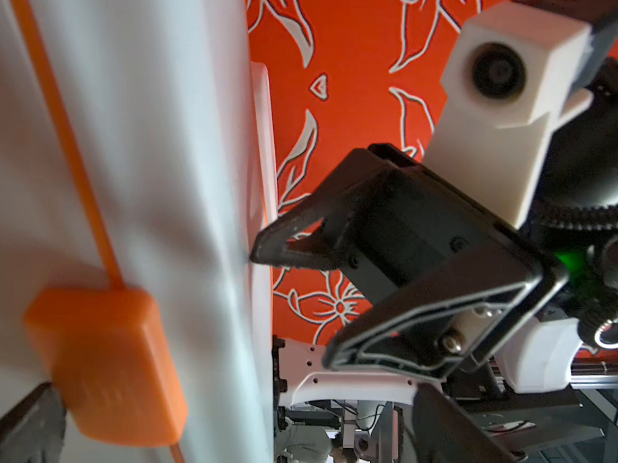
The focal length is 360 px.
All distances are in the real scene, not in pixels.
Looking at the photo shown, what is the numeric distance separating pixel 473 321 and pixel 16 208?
16.7 cm

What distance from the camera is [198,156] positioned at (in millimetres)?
72

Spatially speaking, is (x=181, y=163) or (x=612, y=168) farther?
(x=612, y=168)

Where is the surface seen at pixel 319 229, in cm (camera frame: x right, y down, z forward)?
(0.4, -0.2, 20.4)

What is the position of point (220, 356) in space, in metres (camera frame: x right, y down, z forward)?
(-0.026, 0.034, 0.104)

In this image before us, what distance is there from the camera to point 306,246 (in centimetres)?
19.2

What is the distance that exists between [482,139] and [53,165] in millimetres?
159

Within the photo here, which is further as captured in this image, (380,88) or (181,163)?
(380,88)

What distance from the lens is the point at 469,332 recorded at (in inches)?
6.63

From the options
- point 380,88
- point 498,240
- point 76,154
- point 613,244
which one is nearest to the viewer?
point 76,154

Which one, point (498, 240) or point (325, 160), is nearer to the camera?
point (498, 240)

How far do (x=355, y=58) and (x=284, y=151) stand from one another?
7.91 inches

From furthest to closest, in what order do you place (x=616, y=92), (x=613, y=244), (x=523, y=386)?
(x=523, y=386), (x=613, y=244), (x=616, y=92)

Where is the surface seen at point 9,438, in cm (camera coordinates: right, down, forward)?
(-6.2, 4.1, 6.7)

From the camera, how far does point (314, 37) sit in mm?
629

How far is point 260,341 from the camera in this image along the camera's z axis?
14.8cm

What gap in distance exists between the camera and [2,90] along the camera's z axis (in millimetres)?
53

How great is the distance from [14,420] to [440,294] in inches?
5.45

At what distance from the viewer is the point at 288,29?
620mm

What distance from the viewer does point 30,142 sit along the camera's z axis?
60 mm

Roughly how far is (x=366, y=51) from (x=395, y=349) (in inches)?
23.53

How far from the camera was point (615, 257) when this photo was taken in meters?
0.226

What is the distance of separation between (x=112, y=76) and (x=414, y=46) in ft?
2.270
